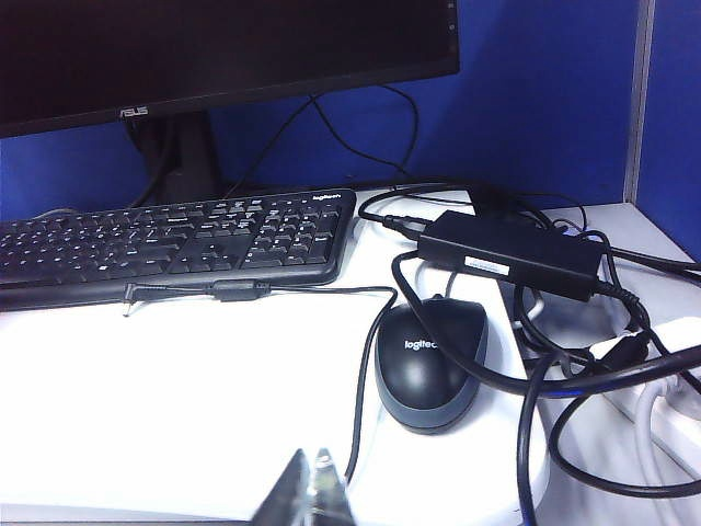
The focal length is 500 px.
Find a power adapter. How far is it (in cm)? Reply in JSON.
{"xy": [537, 258], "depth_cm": 35.8}
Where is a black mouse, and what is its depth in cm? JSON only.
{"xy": [427, 391], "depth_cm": 24.0}
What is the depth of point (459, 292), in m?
0.36
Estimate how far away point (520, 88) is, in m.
0.58
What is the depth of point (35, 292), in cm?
44.0
